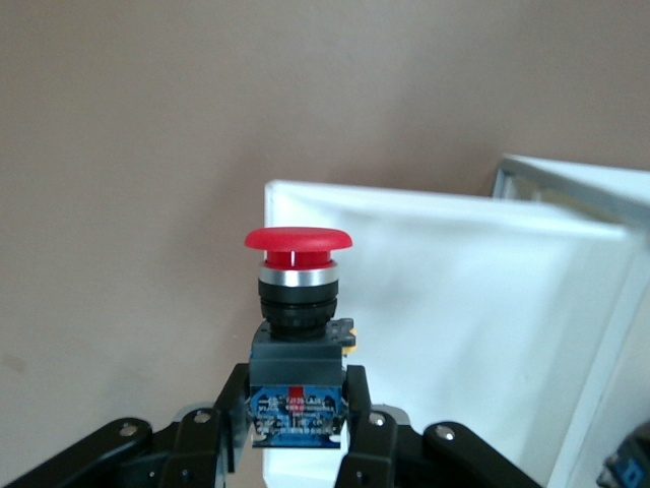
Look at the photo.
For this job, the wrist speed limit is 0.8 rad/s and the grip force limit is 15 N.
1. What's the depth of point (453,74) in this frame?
Approx. 35.3 centimetres.
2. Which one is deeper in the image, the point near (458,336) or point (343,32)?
Point (343,32).
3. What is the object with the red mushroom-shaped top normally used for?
It is normally pressed to stop a machine quickly in an emergency.
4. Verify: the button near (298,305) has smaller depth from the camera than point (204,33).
Yes.
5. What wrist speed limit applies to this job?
0.8 rad/s
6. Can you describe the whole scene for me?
Black gripper fingers reach in from the bottom of the view, with a red-topped push button on a dark body between them. Behind it is a white, box-like object with a gray-edged piece at the upper right. The background is a plain brownish-beige surface.
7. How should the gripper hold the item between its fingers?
Firmly by its dark body, without pressing the top.
